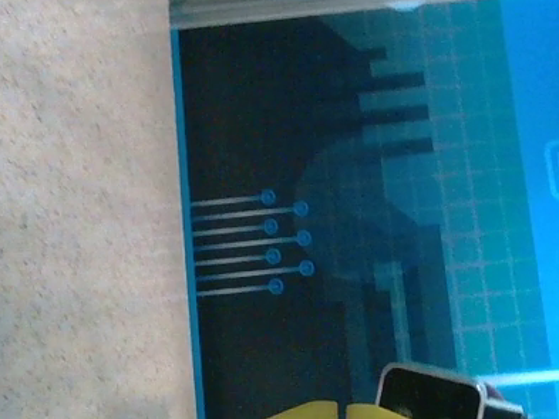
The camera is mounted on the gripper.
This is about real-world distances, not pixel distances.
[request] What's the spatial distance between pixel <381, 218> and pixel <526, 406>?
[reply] 28.1cm
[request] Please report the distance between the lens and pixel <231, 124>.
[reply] 71.0cm
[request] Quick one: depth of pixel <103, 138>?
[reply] 43.4cm
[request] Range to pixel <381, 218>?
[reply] 66.9cm
